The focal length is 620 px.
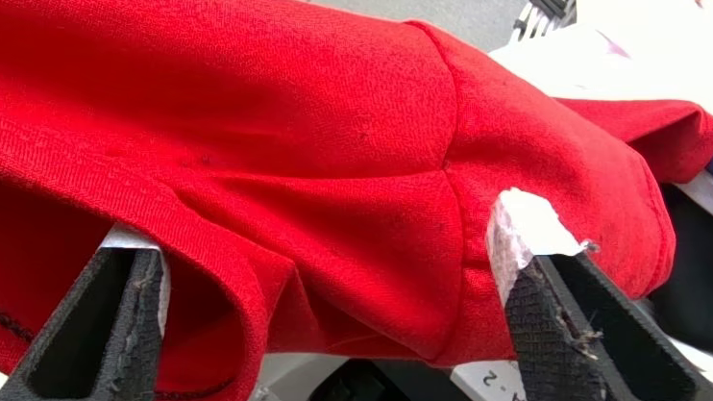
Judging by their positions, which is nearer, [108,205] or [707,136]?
[108,205]

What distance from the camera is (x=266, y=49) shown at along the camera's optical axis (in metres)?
0.143

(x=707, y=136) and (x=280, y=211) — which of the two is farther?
(x=707, y=136)

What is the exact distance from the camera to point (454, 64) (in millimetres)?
185

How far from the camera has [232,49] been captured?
0.138 meters

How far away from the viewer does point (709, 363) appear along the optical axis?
15.84 inches

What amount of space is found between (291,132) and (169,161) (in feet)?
0.100

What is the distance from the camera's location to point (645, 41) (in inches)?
16.75

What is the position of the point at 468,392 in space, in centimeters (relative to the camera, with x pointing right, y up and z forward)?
(9.8, -17.3, 56.9)

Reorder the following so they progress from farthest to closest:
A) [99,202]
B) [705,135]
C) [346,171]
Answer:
[705,135] > [346,171] > [99,202]

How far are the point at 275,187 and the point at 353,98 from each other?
0.030 meters

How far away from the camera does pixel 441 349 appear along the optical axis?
195 millimetres

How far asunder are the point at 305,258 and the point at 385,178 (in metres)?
0.032

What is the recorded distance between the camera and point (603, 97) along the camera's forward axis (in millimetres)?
432

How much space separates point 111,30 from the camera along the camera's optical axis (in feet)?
0.407

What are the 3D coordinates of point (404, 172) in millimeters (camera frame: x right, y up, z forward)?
(12, 8, 171)

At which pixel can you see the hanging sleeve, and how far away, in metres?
(558, 169), 0.209 metres

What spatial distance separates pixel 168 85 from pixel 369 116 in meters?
0.052
